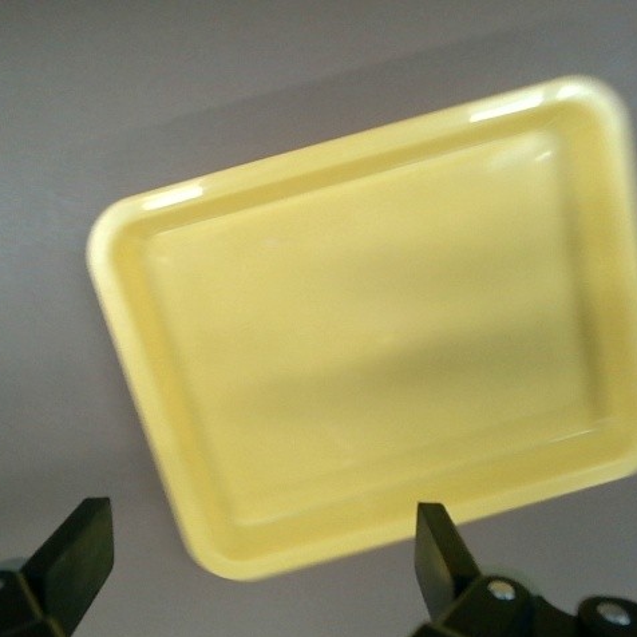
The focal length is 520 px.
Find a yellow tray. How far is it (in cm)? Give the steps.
Position in the image: (367, 324)
Endpoints: (342, 137), (443, 501)
Span in the image = √((443 − 342)² + (501 − 137)²) = 378 px
Real span ≈ 25.4 cm
Distance = focal length × real span ÷ span in the image = 520 × 25.4 ÷ 378 = 34.9 cm
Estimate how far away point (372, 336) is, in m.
0.357
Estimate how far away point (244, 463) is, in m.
0.371
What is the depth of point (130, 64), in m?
0.320
